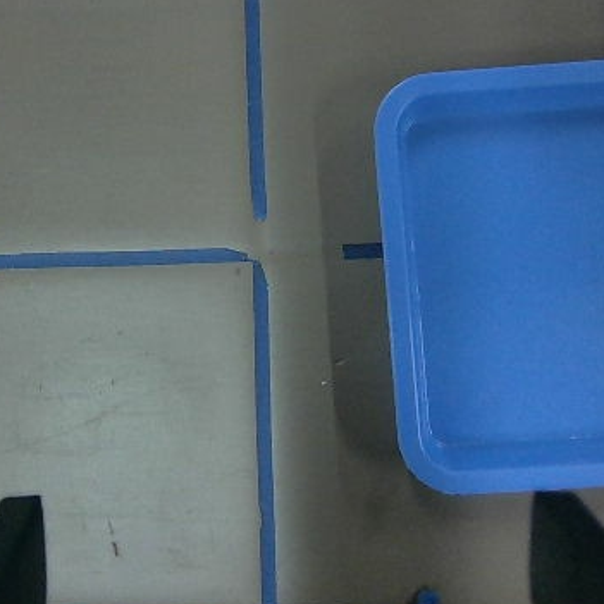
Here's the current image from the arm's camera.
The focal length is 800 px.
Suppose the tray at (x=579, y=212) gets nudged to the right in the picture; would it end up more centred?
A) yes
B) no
B

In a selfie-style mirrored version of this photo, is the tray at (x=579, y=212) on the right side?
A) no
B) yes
A

